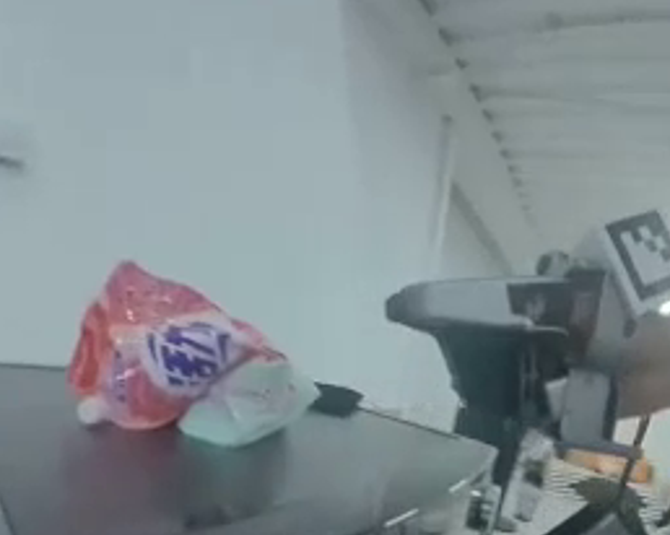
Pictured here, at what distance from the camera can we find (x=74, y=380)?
0.291 metres

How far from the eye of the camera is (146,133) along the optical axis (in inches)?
36.34

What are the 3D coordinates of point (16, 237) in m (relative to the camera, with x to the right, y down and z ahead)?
(-0.649, -0.098, 0.677)

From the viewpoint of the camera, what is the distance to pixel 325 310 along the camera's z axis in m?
1.560

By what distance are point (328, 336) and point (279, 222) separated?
0.526m

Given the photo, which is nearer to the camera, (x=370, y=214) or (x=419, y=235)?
(x=370, y=214)

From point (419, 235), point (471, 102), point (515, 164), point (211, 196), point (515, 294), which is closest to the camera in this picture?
point (515, 294)

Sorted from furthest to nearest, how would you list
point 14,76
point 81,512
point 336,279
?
1. point 336,279
2. point 14,76
3. point 81,512

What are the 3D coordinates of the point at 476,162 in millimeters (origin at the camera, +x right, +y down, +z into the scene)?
(1072, -820, 3042)

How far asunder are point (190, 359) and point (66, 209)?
684 millimetres

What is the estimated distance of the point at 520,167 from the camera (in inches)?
130.17

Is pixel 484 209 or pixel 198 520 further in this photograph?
pixel 484 209

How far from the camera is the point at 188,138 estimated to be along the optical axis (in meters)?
1.024

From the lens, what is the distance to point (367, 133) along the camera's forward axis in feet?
5.744

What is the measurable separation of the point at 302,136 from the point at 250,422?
1239mm

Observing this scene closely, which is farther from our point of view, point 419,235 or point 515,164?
point 515,164

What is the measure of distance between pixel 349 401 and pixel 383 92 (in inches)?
62.78

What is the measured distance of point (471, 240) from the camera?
3821mm

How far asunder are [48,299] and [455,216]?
3.161 metres

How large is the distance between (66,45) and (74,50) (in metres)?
0.021

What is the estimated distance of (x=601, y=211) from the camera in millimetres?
3606

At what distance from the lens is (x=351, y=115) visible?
1642 mm

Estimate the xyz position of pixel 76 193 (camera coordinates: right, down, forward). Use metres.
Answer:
(-0.563, -0.192, 0.783)
